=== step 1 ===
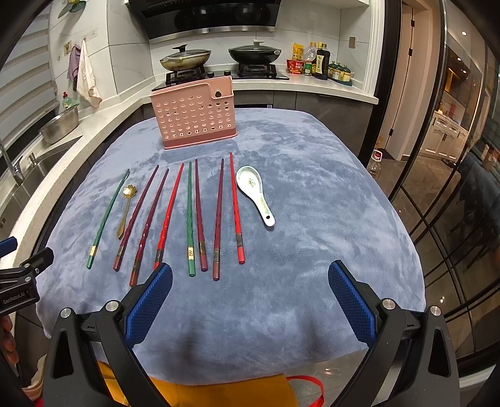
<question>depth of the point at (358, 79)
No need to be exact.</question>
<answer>~37 inches</answer>
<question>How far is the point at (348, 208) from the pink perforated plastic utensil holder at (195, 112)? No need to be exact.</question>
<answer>~14 inches</answer>
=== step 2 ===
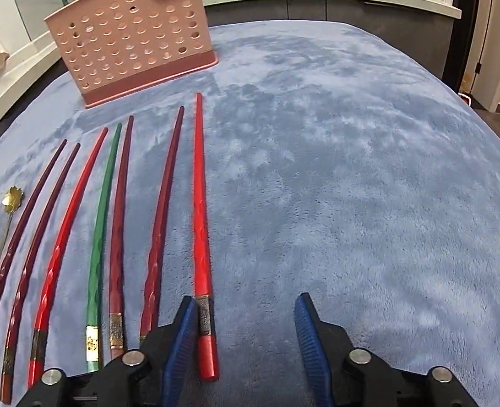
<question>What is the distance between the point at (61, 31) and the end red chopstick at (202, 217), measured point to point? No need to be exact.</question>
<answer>~12 inches</answer>
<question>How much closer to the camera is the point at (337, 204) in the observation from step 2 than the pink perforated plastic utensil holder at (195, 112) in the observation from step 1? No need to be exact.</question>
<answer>9 inches</answer>
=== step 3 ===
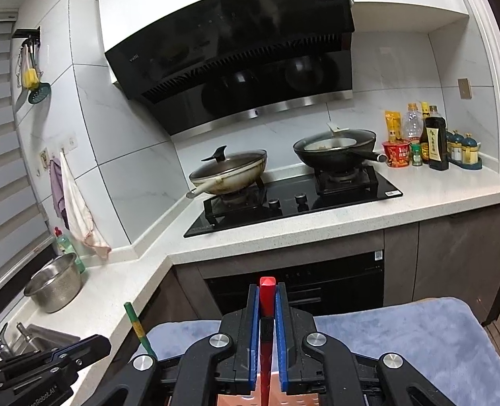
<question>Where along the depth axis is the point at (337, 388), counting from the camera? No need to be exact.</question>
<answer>~2 inches</answer>
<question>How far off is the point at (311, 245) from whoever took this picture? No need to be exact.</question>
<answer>~27 inches</answer>
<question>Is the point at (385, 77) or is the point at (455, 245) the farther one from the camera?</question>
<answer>the point at (385, 77)</answer>
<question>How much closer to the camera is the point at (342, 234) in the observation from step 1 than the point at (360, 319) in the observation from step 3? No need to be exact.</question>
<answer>5 inches</answer>
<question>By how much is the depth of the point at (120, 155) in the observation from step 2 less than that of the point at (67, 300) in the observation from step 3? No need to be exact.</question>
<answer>16 inches</answer>
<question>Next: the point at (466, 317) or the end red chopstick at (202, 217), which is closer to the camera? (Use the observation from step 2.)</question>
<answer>the point at (466, 317)</answer>
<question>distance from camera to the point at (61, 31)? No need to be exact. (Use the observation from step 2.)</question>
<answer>~9 inches</answer>
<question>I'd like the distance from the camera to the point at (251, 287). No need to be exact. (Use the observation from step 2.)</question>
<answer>~5 inches</answer>
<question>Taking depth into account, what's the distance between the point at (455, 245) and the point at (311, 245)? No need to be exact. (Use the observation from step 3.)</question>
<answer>~20 inches</answer>
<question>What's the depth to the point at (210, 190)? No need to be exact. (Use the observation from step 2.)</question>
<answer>~7 inches</answer>
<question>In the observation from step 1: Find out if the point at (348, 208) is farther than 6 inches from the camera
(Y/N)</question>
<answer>Y</answer>
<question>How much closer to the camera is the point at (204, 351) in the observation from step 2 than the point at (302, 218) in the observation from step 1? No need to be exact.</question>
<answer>6 inches</answer>
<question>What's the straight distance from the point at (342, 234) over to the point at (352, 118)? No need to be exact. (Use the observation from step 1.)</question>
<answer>~41 inches</answer>
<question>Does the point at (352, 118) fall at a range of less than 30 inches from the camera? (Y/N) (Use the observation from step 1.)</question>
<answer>N</answer>
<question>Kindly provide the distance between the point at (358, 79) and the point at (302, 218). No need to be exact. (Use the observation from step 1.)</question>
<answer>~51 inches</answer>
